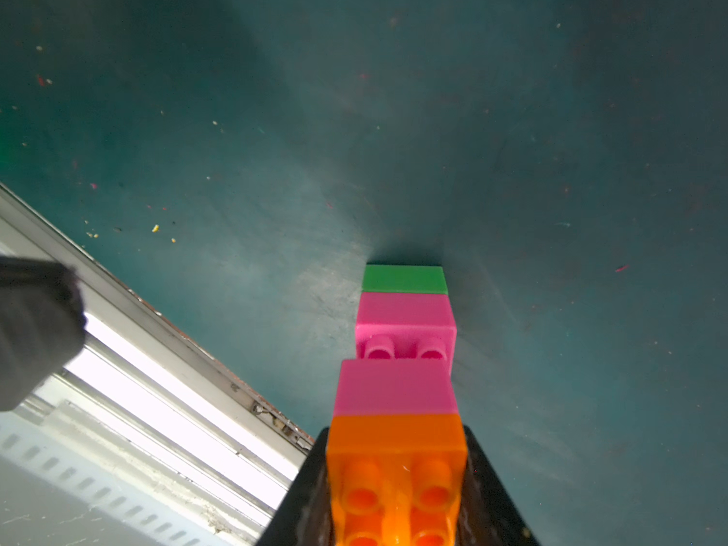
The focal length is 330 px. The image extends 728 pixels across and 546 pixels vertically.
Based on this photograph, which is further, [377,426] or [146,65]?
[146,65]

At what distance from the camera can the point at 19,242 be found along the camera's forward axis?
0.142 metres

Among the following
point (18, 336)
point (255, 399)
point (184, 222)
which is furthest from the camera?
point (255, 399)

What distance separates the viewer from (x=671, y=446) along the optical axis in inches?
6.66

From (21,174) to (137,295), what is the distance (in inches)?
2.27

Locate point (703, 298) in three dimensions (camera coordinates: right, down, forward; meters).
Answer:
(0.147, 0.010, 0.134)

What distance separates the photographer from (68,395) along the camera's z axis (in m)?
0.180

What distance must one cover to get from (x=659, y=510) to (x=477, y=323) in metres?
0.179

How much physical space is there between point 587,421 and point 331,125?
0.184 meters

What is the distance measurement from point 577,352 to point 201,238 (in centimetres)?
17.4

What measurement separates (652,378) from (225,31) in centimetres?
22.5

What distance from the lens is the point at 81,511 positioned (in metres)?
0.223

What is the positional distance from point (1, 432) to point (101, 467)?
2.11 inches

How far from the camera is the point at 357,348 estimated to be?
0.105 m

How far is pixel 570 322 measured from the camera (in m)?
0.142

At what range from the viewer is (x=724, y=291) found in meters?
0.131

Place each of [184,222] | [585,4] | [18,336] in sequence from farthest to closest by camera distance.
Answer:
[184,222], [585,4], [18,336]

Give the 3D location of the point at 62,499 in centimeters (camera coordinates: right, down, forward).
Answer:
(-19.1, 13.3, 21.9)

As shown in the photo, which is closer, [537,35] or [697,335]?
[537,35]

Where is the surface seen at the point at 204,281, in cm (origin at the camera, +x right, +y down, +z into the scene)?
(-6.9, 0.3, 14.6)

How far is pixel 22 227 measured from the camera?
0.141 meters

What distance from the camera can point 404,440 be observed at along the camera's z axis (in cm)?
7.1

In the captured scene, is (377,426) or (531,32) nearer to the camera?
(377,426)
